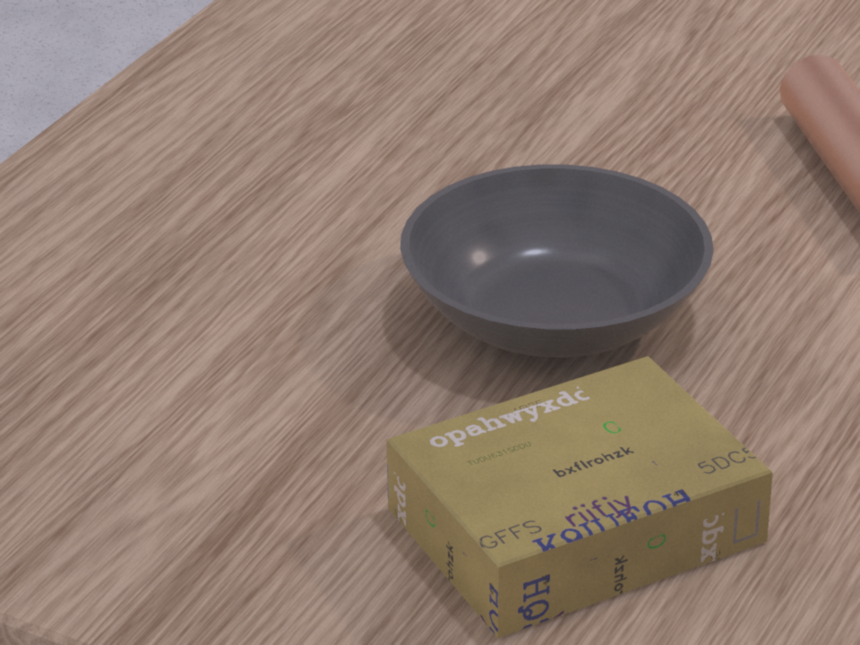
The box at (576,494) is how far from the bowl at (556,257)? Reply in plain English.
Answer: Close to 168 millimeters.
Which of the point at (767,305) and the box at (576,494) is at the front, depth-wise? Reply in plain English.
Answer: Closer: the box at (576,494)
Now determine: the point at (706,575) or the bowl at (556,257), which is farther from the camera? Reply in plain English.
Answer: Looks like the bowl at (556,257).
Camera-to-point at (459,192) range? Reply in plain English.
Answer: Roughly 889 millimeters from the viewpoint.
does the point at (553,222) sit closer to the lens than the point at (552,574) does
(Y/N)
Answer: N
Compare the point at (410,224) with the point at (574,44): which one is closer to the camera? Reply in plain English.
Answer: The point at (410,224) is closer to the camera.
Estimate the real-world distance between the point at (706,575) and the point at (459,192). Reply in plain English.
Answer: The distance is about 194 millimeters.
